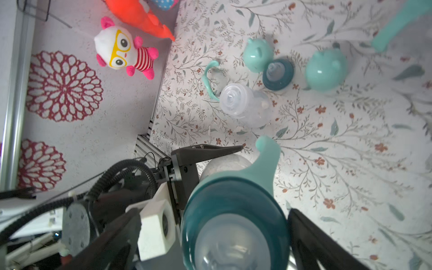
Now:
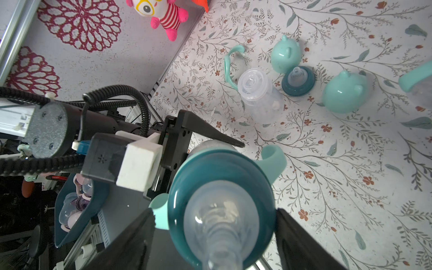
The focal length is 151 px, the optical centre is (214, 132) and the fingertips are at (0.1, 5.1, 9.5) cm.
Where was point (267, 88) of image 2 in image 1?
[248, 98]
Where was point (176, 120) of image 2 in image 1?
[172, 163]
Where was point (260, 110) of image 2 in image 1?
[251, 115]
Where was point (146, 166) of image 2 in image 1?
[157, 230]
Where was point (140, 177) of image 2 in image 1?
[157, 243]
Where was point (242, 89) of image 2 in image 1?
[226, 107]
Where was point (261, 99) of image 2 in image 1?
[246, 109]
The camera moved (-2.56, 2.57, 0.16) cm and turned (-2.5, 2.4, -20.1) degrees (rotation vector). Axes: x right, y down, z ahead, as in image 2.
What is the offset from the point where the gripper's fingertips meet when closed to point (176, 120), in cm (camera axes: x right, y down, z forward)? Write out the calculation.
In image 1: (172, 163)
Lens distortion: small, but non-square pixels can throw off triangulation
Depth: about 18.4 cm
Right of the camera: about -4.6 cm
Down from the camera: about -1.3 cm
Offset = (right, down, depth) - fingertips = (-4.6, -1.3, 18.4) - (0.1, 5.1, 9.5) = (-4.7, -6.4, 8.9) cm
Between the fingers? no
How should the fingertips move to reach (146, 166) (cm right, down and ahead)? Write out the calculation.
In image 1: (157, 230)
Lens distortion: small, but non-square pixels can throw off triangulation
Depth: about 12.5 cm
Right of the camera: about -5.6 cm
Down from the camera: about 2.6 cm
Offset = (right, down, depth) - fingertips = (-5.6, 2.6, 12.5) - (0.1, 5.1, 9.5) = (-5.7, -2.5, 3.0) cm
Between the fingers? no
